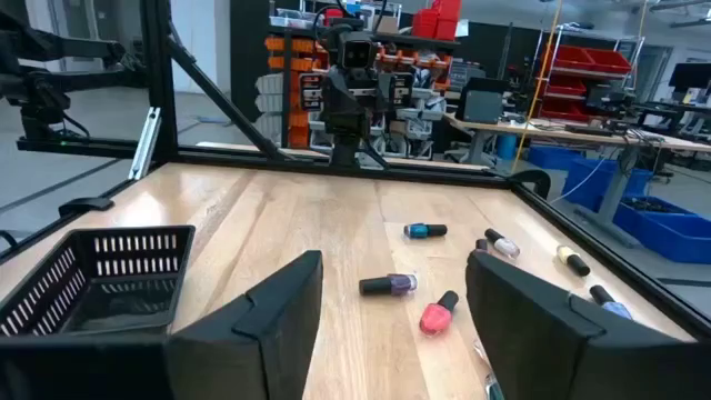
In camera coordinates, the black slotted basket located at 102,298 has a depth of thirty-one centimetres.
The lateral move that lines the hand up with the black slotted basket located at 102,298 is twenty-four centimetres to the left.
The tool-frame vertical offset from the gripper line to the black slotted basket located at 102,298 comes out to thirteen centimetres down.
